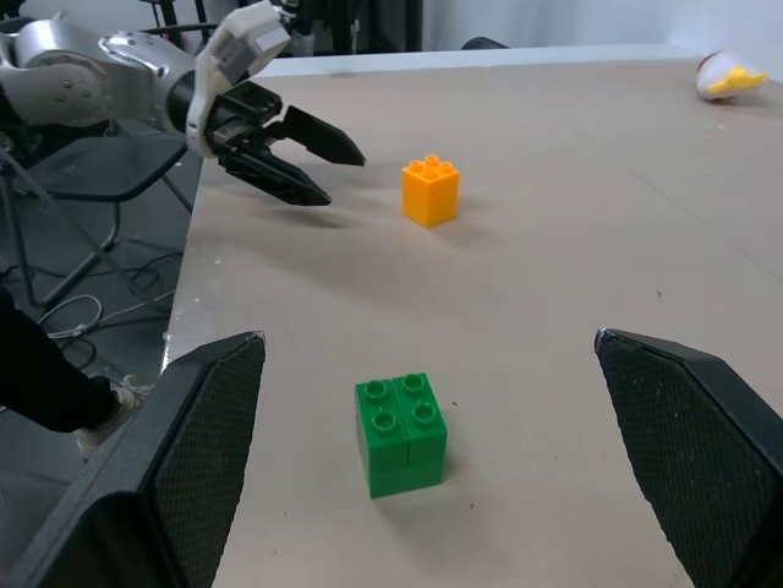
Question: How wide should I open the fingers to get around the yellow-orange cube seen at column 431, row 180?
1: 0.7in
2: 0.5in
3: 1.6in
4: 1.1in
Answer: 3

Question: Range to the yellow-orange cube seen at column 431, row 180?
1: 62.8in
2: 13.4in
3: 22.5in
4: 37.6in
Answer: 2

